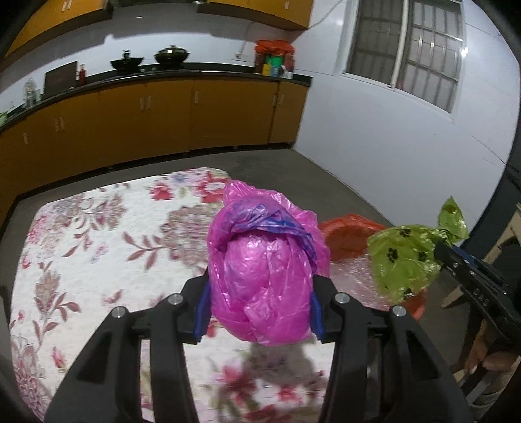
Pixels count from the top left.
- far object the flowered cloth seen at <127, 244> vs the green tied bag seen at <406, 266>: flowered cloth
- farther of the pink bag seen at <266, 246> and the bubble wrap: bubble wrap
- distance between the green tied bag seen at <406, 266> and the pink bag seen at <266, 246> (centimetres): 18
- the pink bag seen at <266, 246> grip opening (centimetres): 5
